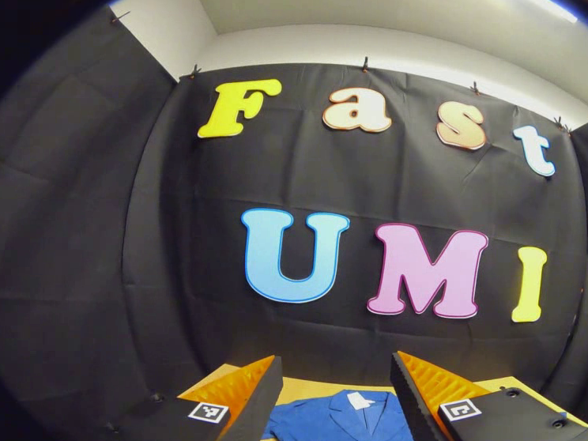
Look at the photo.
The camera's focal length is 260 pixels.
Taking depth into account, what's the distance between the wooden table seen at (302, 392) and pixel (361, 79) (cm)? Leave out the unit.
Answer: 128.2
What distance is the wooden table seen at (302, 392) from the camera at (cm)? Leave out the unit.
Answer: 61.3
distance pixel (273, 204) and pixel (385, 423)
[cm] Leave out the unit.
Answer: 76.8
